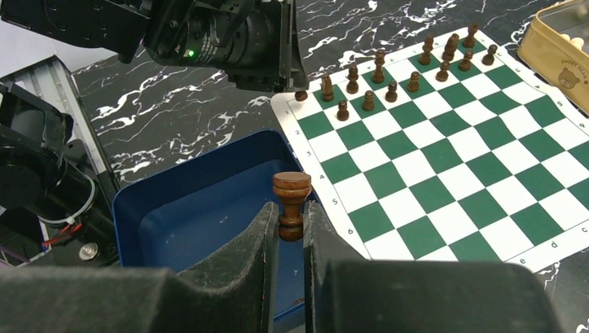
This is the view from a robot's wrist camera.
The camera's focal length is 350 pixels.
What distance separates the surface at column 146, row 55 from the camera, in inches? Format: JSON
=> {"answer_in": 22.7}
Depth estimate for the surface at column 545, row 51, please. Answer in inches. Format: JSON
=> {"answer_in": 17.1}
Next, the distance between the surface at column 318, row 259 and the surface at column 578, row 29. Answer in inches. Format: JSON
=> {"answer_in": 23.7}
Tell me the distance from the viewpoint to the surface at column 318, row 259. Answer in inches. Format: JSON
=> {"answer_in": 3.3}
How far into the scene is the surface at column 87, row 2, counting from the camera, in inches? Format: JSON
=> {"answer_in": 8.8}
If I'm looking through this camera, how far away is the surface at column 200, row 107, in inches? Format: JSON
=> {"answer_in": 19.5}
